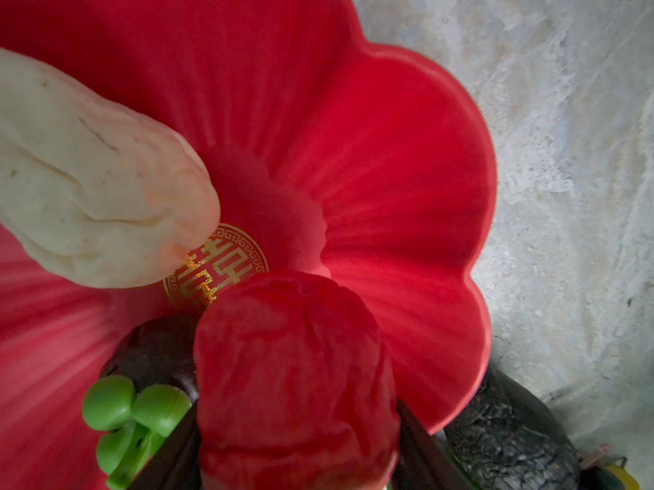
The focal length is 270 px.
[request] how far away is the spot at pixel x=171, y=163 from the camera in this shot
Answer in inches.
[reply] 3.7
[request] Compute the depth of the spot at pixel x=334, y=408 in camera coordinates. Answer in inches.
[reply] 2.6
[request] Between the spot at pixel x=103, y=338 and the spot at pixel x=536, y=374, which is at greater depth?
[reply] spot at pixel x=536, y=374
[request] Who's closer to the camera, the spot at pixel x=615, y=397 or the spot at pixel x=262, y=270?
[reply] spot at pixel x=262, y=270
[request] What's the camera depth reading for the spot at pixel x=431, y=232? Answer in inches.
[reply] 4.8
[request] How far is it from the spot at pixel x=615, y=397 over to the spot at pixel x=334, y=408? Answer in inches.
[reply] 10.4
